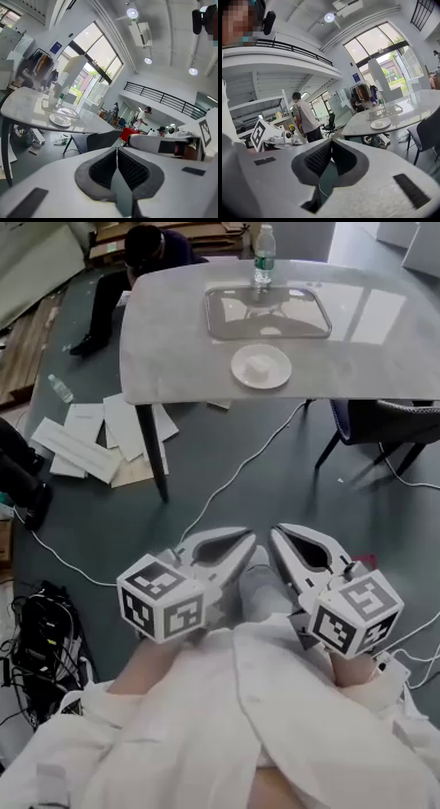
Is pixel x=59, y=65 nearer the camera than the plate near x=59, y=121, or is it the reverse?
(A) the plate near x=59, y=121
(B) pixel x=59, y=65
A
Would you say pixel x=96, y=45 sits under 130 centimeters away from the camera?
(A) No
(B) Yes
A
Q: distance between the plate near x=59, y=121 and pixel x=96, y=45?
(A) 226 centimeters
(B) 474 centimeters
B
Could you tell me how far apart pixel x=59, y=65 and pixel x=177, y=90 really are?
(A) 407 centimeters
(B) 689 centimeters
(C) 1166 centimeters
B
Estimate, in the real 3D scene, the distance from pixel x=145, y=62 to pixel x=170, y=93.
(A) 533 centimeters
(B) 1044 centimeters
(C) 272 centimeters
C
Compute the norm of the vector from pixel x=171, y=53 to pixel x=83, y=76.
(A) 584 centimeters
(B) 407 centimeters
A
